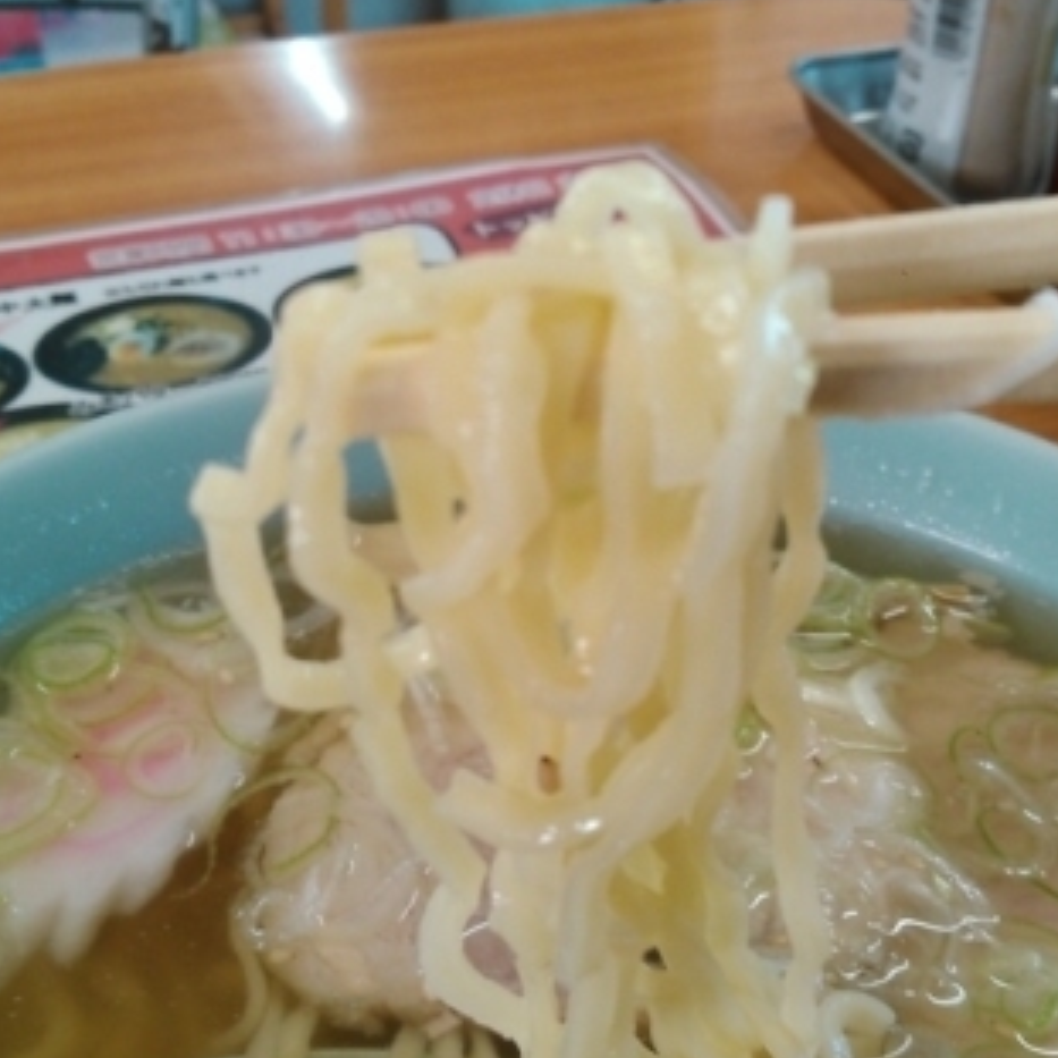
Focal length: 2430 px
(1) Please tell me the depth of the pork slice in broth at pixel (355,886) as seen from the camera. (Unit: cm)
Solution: About 31.7 cm
